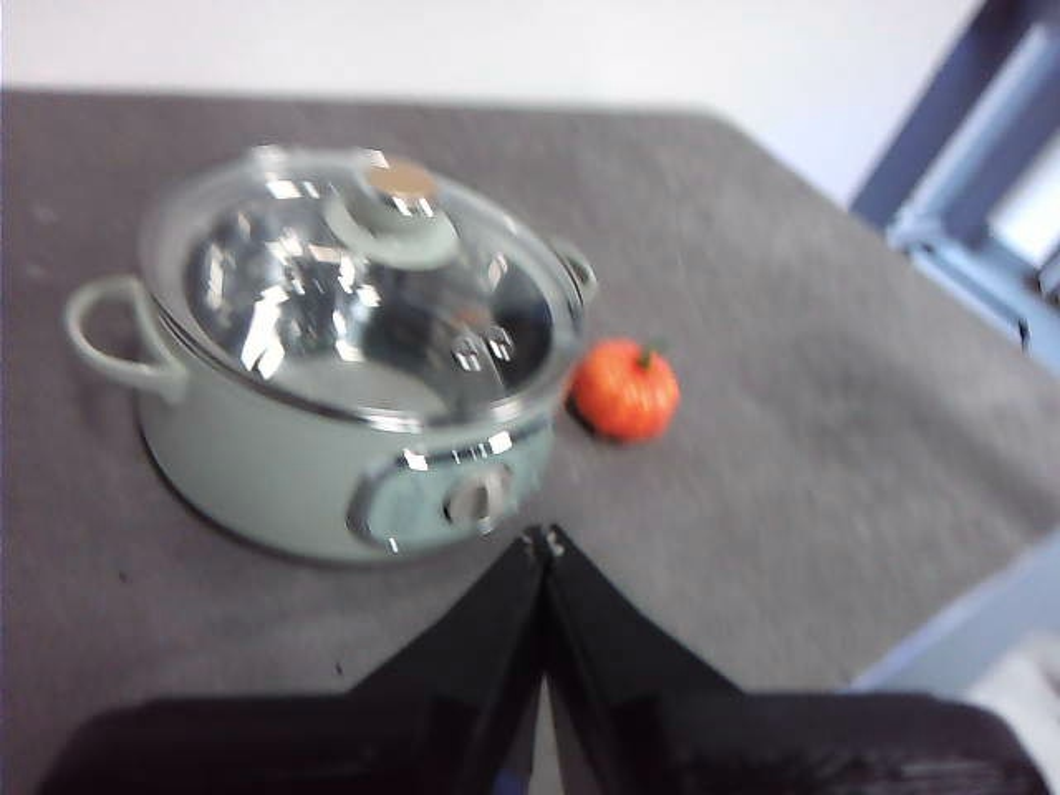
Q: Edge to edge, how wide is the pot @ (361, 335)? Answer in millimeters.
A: 229 mm
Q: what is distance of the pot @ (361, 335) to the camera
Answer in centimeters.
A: 52.9 cm
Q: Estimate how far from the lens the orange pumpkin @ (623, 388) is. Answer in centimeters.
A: 56.2 cm
